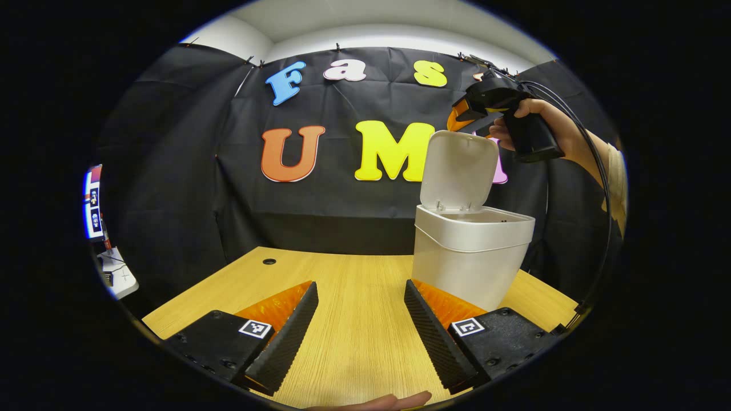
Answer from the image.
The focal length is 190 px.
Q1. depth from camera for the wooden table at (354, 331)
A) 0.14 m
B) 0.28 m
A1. B) 0.28 m

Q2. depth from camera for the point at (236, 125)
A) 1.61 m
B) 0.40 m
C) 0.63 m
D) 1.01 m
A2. C) 0.63 m

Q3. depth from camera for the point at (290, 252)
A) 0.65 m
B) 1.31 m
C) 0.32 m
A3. A) 0.65 m

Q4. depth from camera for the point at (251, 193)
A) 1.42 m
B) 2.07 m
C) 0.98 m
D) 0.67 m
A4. D) 0.67 m

